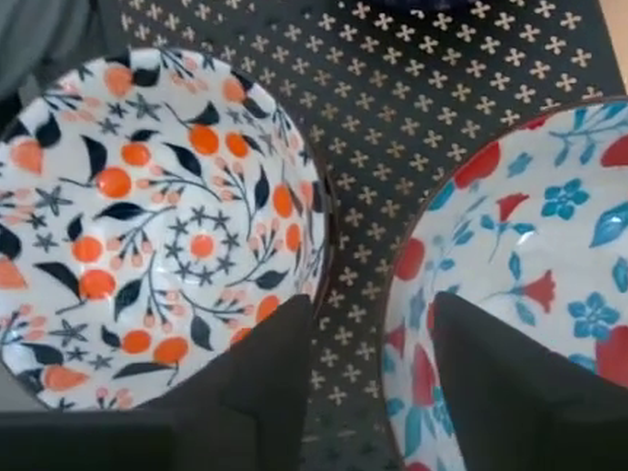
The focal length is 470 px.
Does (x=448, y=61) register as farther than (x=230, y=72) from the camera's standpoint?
Yes

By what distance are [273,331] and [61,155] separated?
0.427 ft

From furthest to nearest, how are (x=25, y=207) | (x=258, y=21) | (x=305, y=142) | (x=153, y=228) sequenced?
(x=258, y=21) → (x=153, y=228) → (x=25, y=207) → (x=305, y=142)

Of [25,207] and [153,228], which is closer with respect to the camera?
[25,207]

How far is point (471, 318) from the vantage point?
8.9 centimetres

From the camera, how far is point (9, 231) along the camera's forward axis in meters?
0.16

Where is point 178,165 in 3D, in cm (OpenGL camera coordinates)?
(-5.4, 2.8, -19.1)

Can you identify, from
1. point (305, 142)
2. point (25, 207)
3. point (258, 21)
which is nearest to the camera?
point (305, 142)

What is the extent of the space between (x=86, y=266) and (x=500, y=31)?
0.627ft

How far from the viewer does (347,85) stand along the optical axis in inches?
8.10

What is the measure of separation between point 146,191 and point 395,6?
0.13 m

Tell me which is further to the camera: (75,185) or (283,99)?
(283,99)

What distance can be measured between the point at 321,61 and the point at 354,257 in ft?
0.29

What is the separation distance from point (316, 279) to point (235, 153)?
6.9 cm

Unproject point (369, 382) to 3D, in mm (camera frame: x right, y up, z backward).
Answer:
(23, -62, -196)

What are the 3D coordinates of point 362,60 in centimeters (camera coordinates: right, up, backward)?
(2.1, 7.7, -20.4)

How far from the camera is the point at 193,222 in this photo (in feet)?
0.64

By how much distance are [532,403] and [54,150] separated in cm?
17.0

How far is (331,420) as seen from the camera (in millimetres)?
199

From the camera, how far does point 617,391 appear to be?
63 millimetres

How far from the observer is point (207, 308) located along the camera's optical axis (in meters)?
0.19

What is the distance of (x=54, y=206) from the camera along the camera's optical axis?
0.17m

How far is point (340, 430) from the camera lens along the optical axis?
0.649ft
